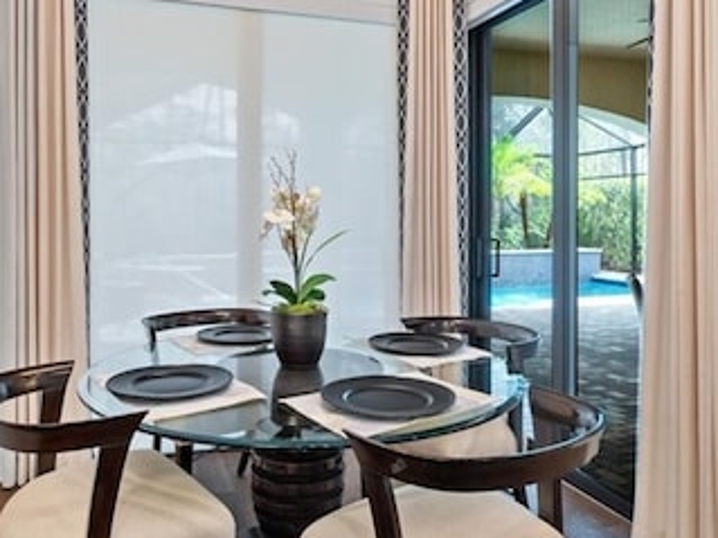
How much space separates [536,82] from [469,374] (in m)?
1.91

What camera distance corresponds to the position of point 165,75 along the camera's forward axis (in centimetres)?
335

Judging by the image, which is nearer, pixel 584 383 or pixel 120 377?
pixel 120 377

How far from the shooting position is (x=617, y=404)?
127 inches

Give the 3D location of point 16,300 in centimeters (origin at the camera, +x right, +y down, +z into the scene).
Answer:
(-157, 14, 296)

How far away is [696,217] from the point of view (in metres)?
2.16

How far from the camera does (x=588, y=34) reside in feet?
10.00

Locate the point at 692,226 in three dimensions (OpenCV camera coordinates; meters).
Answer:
(1.05, -0.14, 2.17)

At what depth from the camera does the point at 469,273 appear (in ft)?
12.7

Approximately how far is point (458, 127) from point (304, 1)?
43.2 inches

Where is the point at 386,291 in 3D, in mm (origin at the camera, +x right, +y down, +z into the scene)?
(148, 122, 3924)

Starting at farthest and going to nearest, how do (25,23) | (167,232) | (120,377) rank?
1. (167,232)
2. (25,23)
3. (120,377)

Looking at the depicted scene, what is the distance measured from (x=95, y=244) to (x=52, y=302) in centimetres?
40

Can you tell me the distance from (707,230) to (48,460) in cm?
220

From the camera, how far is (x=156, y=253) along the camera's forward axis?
11.2 ft

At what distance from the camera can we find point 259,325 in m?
2.92

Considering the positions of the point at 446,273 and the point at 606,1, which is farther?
the point at 446,273

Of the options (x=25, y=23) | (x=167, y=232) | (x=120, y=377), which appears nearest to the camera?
(x=120, y=377)

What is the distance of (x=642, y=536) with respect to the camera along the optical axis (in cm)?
238

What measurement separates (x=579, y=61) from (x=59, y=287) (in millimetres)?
2632

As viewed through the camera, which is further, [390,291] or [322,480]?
[390,291]

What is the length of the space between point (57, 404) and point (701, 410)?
2.00 metres

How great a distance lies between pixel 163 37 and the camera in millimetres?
3331
